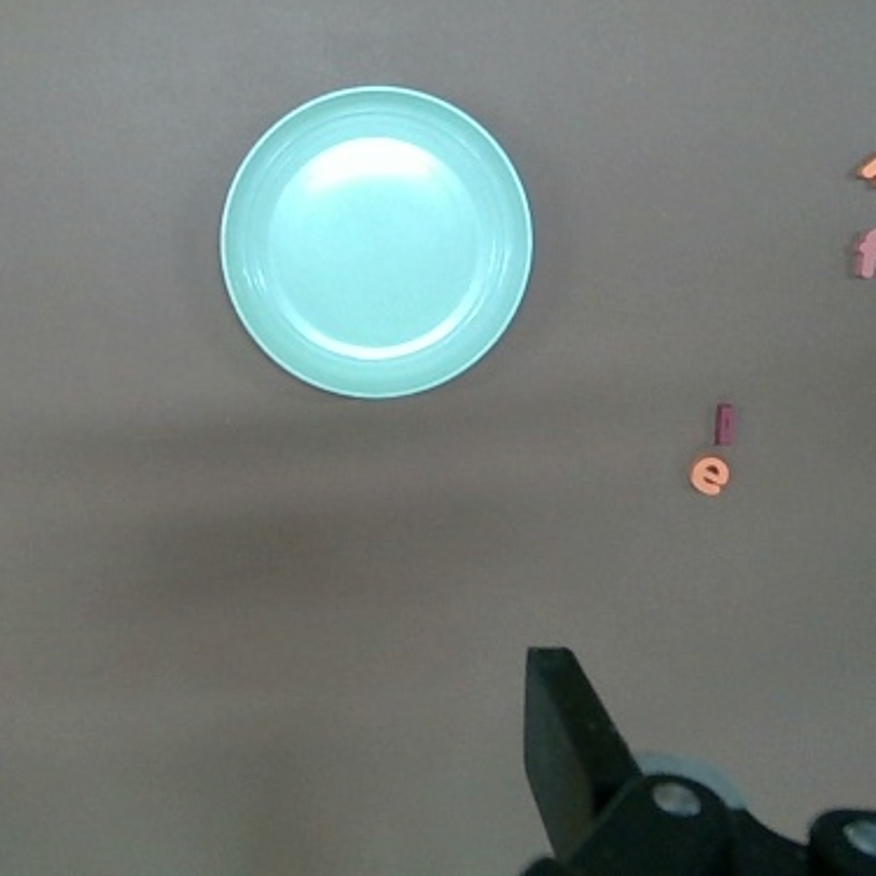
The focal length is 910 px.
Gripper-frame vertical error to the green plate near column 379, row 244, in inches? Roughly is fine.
3 in up
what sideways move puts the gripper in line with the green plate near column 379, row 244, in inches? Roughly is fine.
2 in right
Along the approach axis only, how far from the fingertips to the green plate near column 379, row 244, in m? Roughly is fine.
0.44 m
